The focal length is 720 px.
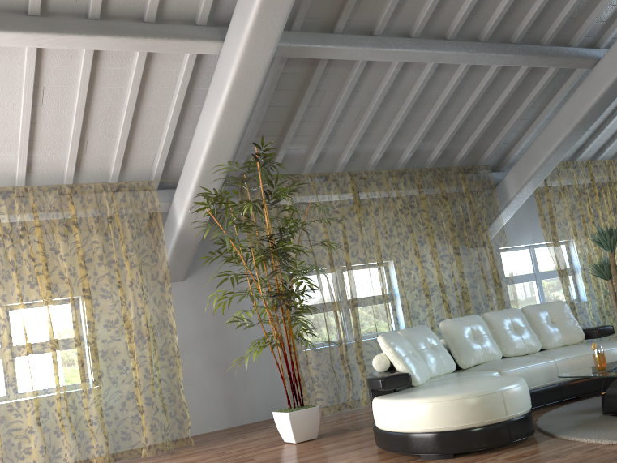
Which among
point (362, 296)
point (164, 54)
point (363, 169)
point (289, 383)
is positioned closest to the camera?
point (164, 54)

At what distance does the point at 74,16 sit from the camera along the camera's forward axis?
535cm

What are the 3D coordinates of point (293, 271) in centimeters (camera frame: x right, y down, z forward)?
(-13, 32, 578)

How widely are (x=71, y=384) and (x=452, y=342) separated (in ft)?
27.5

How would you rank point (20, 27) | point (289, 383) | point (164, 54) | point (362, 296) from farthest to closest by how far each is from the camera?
point (362, 296), point (289, 383), point (164, 54), point (20, 27)

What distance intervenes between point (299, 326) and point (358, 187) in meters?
7.47

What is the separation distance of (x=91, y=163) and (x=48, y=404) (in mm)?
7154

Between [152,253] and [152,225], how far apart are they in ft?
1.67

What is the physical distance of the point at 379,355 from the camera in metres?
5.13

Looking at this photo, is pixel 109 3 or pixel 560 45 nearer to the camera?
pixel 109 3

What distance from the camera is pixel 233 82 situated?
569 centimetres

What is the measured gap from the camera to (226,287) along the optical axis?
316 inches

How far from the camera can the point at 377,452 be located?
489 centimetres

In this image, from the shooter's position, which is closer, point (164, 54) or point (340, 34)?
point (164, 54)

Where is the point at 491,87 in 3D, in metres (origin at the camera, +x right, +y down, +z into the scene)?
(2.01, -1.58, 8.02)

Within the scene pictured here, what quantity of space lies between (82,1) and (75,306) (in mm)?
8023

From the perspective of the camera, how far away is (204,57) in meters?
6.15

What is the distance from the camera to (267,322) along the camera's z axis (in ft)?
19.7

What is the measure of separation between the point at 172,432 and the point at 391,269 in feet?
15.1

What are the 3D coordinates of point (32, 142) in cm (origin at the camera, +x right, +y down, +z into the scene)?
(-240, -77, 618)

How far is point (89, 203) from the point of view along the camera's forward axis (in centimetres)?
1272

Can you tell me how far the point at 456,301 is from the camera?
13070 mm
